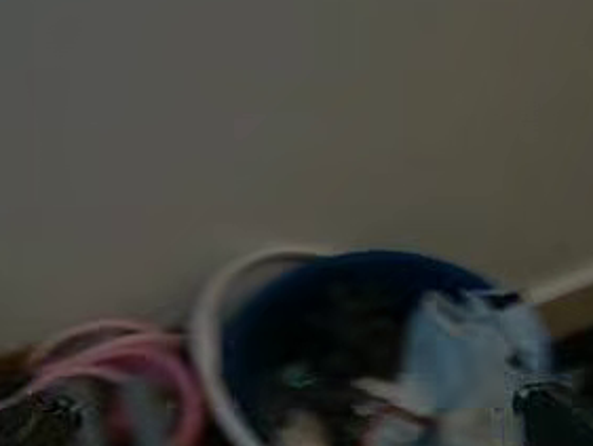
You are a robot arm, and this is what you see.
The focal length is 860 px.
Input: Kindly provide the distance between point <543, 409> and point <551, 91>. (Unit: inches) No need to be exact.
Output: 33 inches.
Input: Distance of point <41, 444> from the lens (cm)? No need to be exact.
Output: 10 centimeters.
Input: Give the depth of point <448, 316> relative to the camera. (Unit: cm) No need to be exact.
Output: 82 centimeters.
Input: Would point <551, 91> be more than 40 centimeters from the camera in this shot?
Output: Yes.
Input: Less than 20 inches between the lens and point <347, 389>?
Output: No.
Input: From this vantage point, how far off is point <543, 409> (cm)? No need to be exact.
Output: 11 centimeters.
